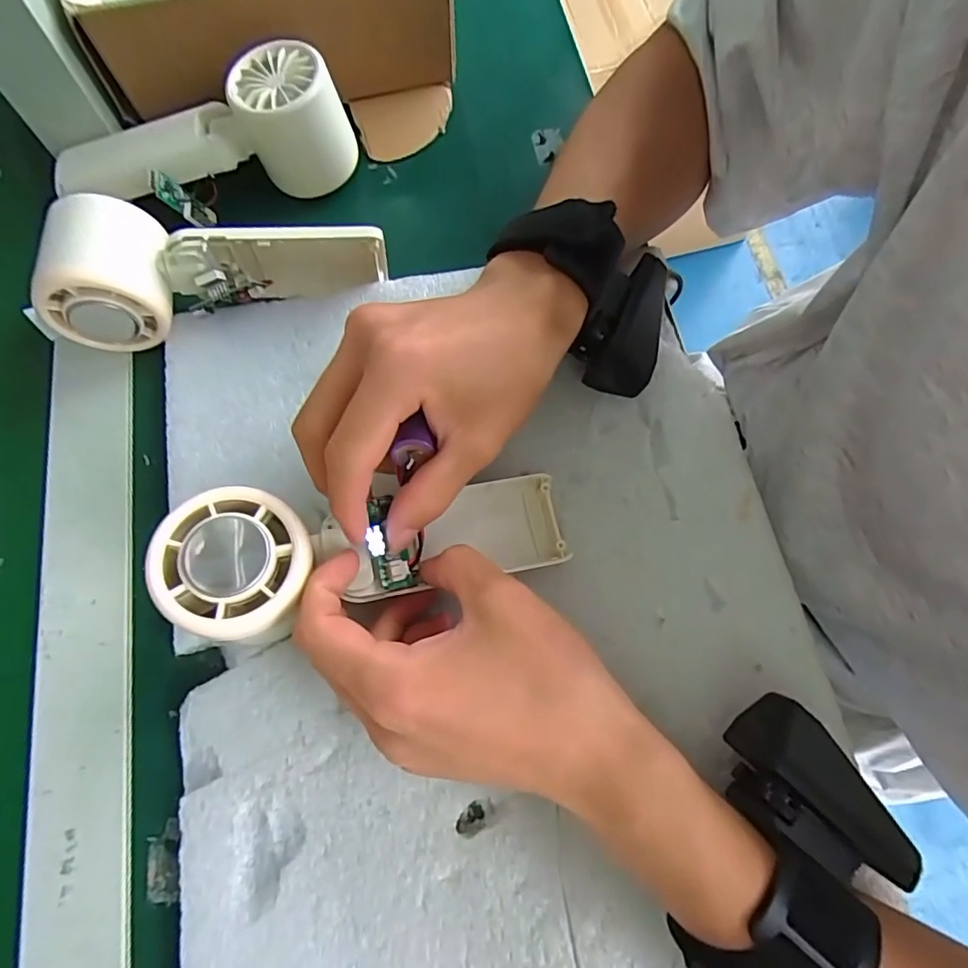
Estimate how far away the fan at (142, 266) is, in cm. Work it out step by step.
Edges: (40, 237), (388, 277)
True size: about 17.6 cm
Size in pixels = sqrt((388 - 40)^2 + (277 - 237)^2) = 350 px
Focal length: about 550 px
Distance from the camera = focal length * true size / size in pixels = 550 * 17.6 / 350 = 27.7 cm
